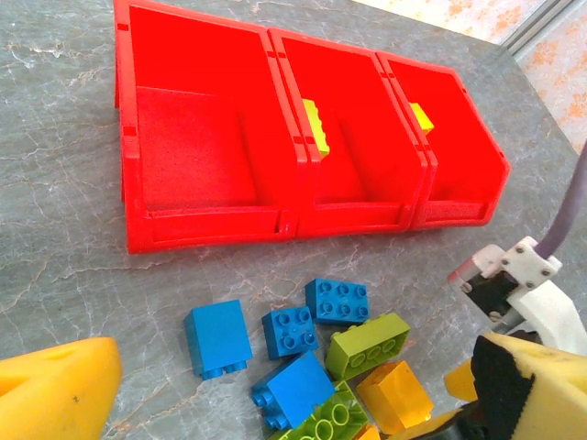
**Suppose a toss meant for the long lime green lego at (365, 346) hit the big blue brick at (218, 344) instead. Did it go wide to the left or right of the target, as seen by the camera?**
left

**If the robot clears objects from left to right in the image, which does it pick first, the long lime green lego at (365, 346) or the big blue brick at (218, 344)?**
the big blue brick

